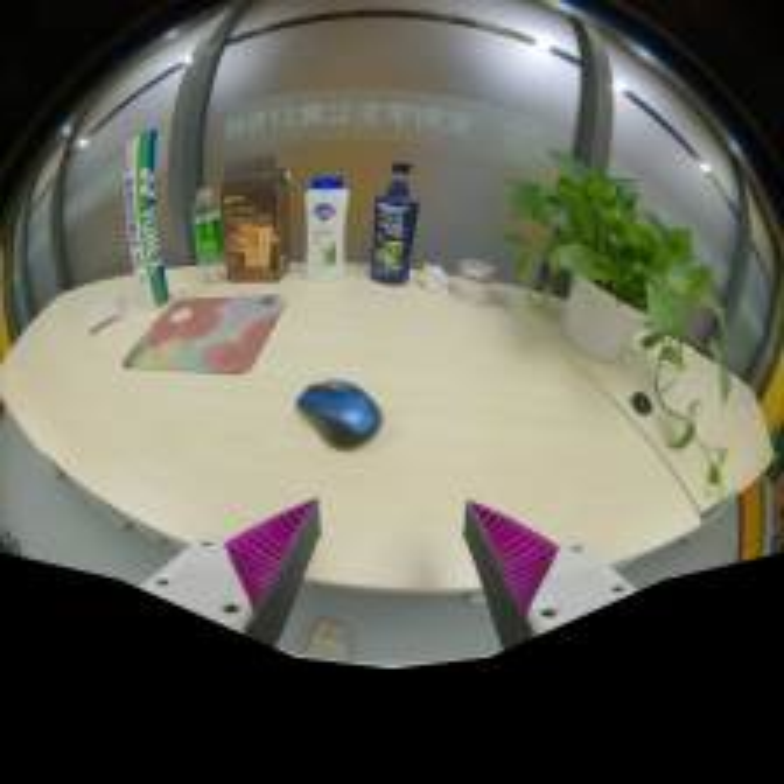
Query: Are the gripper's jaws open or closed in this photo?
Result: Open
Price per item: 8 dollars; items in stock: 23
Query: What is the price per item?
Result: 8 dollars
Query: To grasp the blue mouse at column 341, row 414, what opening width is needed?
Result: 5.4 cm
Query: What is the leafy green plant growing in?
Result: The leafy green plant is growing in a white pot.
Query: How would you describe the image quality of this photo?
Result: Slightly blurry, with fisheye distortion
